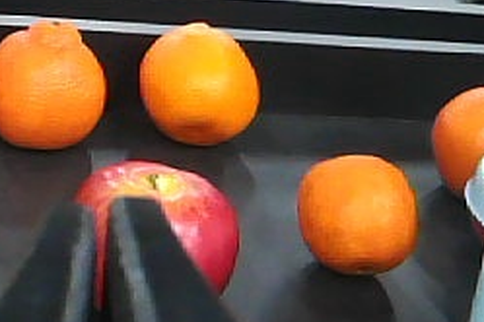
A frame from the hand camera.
Question: Please report the distance between the lens and the orange at (x=199, y=80).
A. 62.6 in
B. 28.7 in
Answer: B.

Question: Planning a pinch grasp on the orange at (x=199, y=80): how wide is it?
A. 1.7 in
B. 3.4 in
Answer: B.

